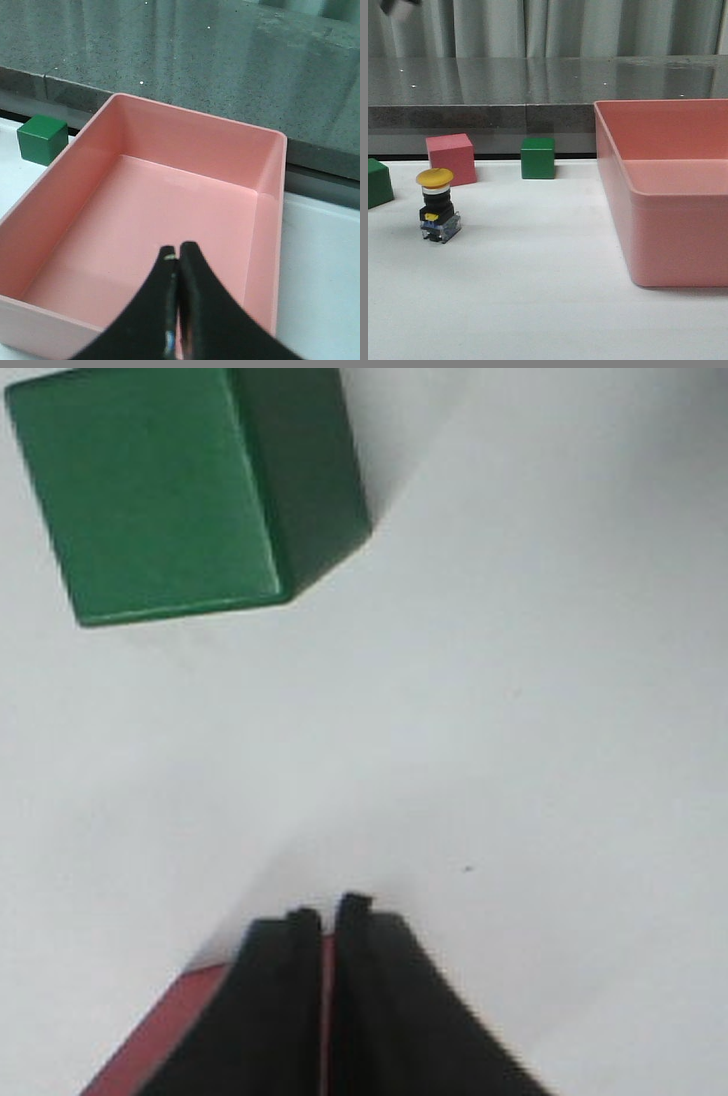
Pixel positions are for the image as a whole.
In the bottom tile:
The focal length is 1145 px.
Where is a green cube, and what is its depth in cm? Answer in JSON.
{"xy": [187, 479], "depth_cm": 20.8}
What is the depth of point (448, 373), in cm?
23.4
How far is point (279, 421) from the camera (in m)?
0.21
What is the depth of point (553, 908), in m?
0.27
